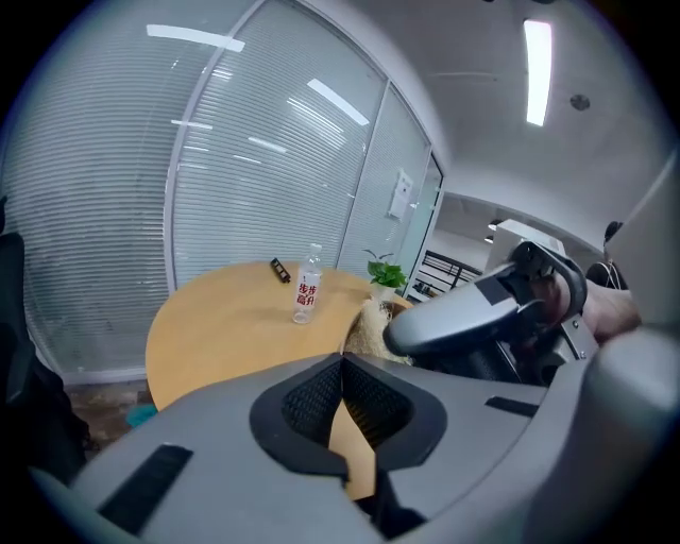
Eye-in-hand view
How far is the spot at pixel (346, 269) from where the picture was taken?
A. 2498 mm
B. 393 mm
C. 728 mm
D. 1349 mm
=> D
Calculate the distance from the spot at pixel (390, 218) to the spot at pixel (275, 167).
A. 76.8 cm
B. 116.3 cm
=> B
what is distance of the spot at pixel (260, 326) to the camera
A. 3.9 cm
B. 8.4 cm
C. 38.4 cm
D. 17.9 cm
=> C
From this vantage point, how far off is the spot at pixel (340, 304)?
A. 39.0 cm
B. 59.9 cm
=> B
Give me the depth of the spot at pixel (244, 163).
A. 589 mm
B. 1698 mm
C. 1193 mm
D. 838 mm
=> A
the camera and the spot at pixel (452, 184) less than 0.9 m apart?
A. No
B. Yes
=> A
